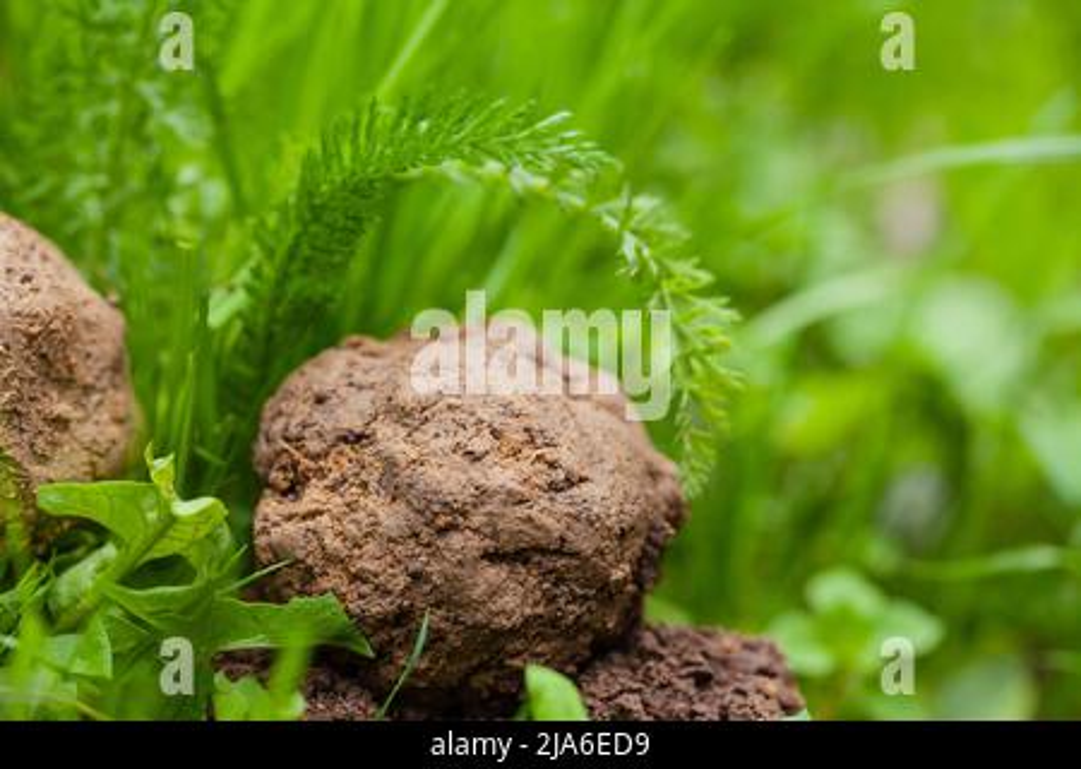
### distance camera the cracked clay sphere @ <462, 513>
22.4 cm

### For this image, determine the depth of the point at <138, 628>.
22.3 cm

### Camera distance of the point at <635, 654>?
24.4 cm

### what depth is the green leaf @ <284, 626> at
22.2 cm

